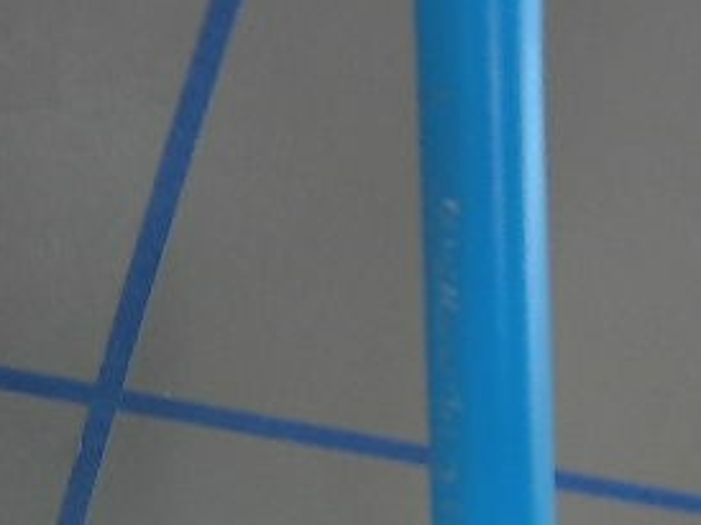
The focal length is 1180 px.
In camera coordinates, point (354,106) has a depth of 42.5 centimeters.
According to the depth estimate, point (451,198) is 13.2 centimeters from the camera.
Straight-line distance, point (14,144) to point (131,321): 7.5 centimeters.
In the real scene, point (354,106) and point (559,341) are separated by 12.6 centimeters, point to point.
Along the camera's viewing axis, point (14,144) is 41.5 centimeters out.
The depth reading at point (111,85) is 40.4 centimeters.
